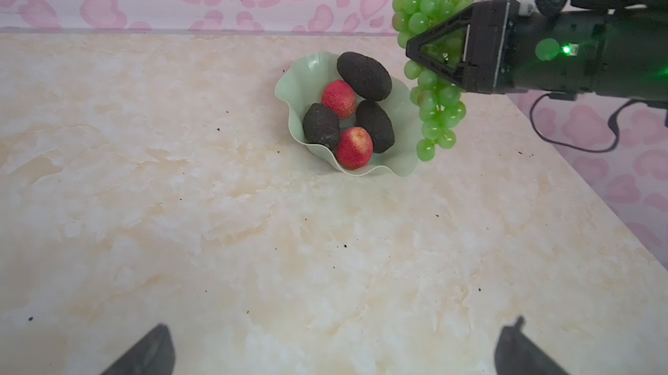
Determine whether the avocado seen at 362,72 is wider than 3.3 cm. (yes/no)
yes
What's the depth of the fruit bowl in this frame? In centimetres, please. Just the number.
50.2
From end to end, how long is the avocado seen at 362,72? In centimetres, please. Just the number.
9.2
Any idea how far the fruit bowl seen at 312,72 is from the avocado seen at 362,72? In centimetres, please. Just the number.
7.5
